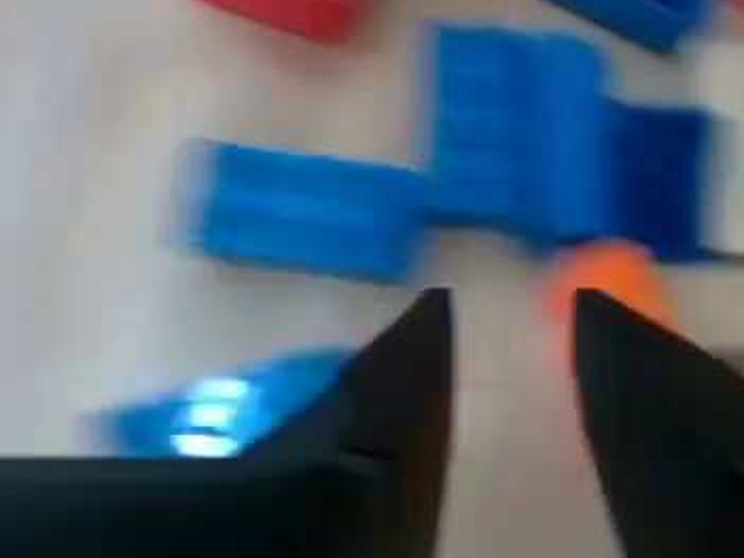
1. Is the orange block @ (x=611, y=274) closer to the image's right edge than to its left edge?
yes
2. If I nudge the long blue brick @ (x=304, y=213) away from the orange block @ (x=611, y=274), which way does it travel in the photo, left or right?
left
